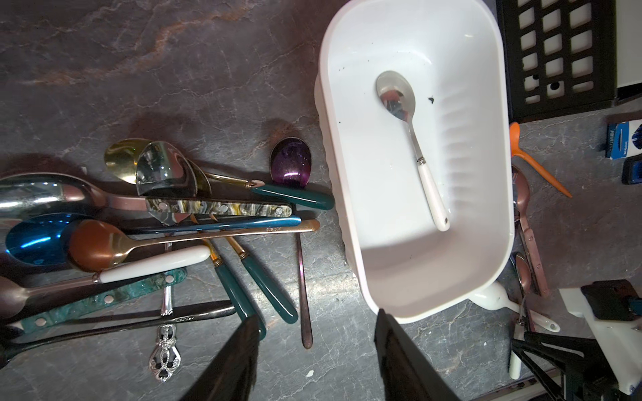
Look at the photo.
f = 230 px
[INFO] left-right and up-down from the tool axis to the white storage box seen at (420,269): 116 millimetres right, 95 millimetres down
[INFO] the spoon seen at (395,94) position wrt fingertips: 78 millimetres right, 74 millimetres up, 188 millimetres forward
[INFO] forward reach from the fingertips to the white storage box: 133 millimetres
